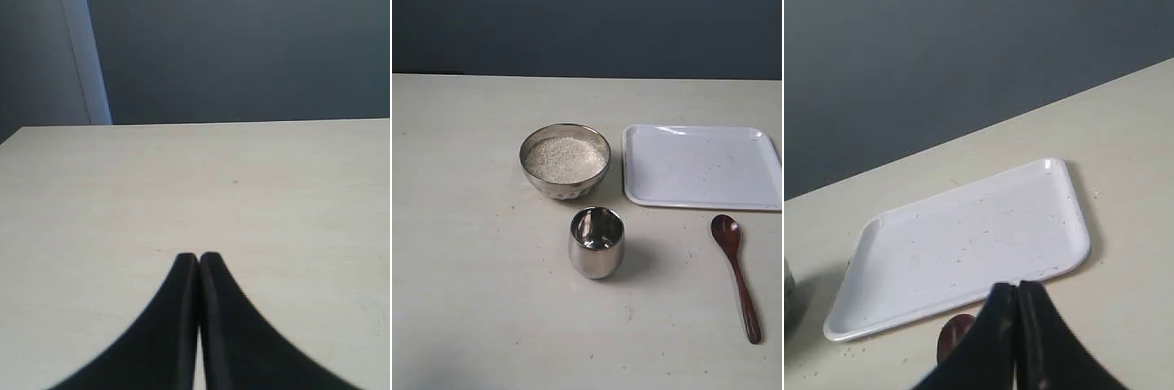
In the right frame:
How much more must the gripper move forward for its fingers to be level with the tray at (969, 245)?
29.6 cm.

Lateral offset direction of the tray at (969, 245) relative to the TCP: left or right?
Left.

